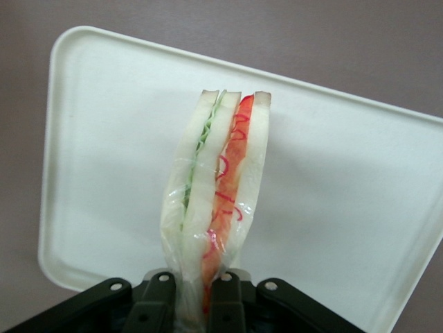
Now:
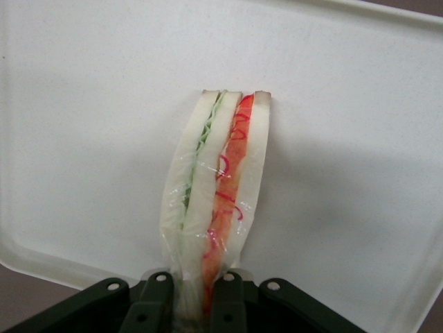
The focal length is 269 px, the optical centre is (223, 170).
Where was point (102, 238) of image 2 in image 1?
[143, 259]
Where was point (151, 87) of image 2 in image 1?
hidden
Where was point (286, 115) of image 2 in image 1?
[298, 168]
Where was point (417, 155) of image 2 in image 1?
[394, 199]
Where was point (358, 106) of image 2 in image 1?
[352, 163]
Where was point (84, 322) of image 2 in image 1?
on the gripper
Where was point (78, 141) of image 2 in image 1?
[129, 181]
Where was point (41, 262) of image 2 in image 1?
[88, 279]
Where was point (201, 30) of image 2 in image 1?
hidden
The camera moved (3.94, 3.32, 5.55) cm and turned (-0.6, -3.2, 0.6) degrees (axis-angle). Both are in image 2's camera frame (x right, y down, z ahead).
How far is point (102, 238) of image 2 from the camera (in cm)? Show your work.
Match in image 1: (143, 259)
Lens distortion: small
Without the rotation = (143, 259) rotated by (0.6, 3.2, -0.6) degrees = (160, 255)
Disparity in x = 160 - 102 = 58 px
Pixels from centre = 160 - 223 = -63 px
Depth = (focal length * move right - pixels from centre * move ahead) / disparity = (269 * 3.94 - (-63) * 5.55) / 58 = (1059.86 - (-349.65)) / 58 = 1409.51 / 58 = 24.3 cm
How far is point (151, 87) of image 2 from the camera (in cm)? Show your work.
Match in image 1: hidden, so can't triangulate
Depth: about 19.6 cm
